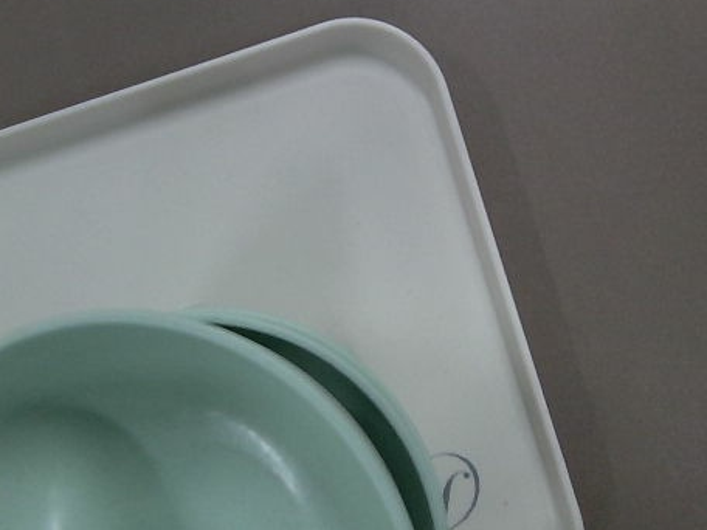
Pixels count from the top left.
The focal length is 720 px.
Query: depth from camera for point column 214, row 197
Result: About 10.4 in
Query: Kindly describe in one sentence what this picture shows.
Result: The picture shows two pale green bowls, one resting inside the other, on a white tray with a rounded corner and a dark curling decorative mark, set against a plain greyish-brown surface.
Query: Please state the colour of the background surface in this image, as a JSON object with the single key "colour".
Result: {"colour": "greyish brown"}
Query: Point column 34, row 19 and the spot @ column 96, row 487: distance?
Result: About 6.9 in
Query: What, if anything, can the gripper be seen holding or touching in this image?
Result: Nothing; no gripper is visible.
